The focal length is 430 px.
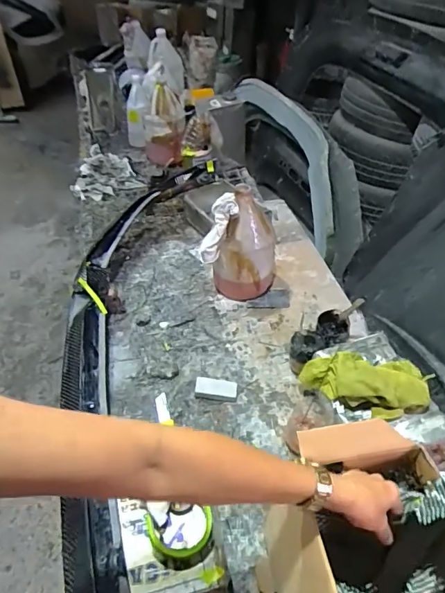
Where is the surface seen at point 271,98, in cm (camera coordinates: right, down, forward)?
(29.9, -121.5, 264.4)

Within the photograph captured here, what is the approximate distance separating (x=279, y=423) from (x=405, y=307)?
3.752ft

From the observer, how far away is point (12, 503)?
1.446 m

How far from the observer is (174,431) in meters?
0.422

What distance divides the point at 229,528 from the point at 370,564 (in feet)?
0.772

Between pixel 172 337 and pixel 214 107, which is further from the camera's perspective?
pixel 214 107

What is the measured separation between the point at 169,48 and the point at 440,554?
80.49 inches

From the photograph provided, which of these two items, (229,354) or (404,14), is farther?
(404,14)

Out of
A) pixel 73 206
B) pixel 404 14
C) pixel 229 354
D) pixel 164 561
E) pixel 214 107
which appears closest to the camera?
pixel 164 561

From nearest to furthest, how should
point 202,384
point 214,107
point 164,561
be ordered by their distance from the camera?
point 164,561 < point 202,384 < point 214,107

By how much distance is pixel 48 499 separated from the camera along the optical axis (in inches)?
59.05

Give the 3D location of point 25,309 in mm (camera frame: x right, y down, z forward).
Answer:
(-987, 64, 2163)

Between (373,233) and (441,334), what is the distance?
52.3cm

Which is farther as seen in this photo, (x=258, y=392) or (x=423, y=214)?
(x=423, y=214)

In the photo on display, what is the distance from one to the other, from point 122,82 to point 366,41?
4.287ft

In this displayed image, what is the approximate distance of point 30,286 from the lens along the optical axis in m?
2.235

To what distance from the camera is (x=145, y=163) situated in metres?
2.525

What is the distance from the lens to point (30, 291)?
2.207m

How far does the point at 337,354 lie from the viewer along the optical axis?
0.827m

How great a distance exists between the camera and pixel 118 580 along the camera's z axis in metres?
0.564

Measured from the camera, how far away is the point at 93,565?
57.9 cm

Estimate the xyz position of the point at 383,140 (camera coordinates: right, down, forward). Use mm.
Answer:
(906, -874, 2429)

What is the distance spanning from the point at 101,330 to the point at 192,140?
917mm
